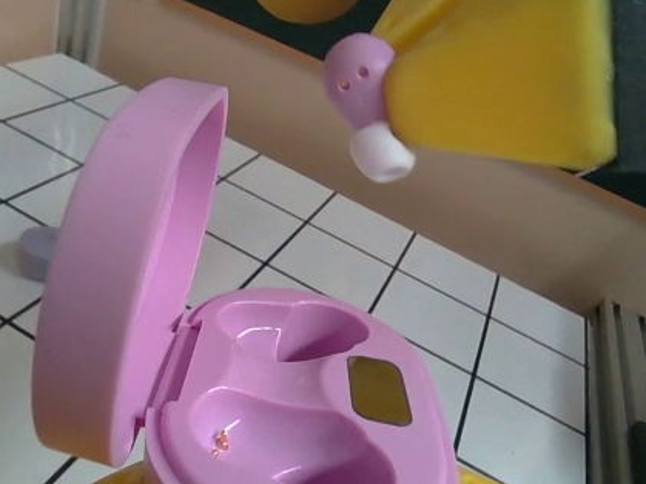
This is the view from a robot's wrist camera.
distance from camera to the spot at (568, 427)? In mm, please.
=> 498
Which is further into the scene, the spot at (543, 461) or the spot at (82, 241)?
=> spot at (543, 461)
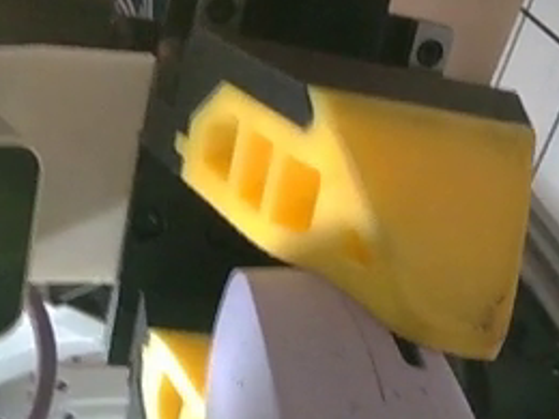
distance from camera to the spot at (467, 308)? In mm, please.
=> 103
